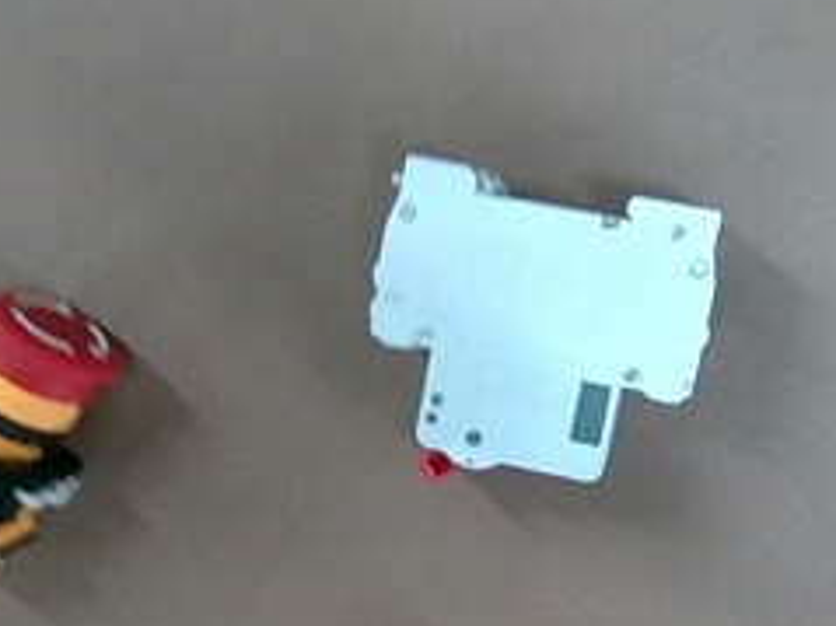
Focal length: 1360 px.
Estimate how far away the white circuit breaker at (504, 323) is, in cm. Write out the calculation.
Real size ≈ 7.7 cm
Opposite edges: (373, 299), (700, 359)
Size in the image = √((700 - 373)² + (359 - 299)²) = 332 px
Depth = focal length × real size / size in the image = 1360 × 7.7 / 332 = 31.5 cm
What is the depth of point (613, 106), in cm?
33.4
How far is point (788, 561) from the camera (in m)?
0.341
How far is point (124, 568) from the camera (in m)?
0.380
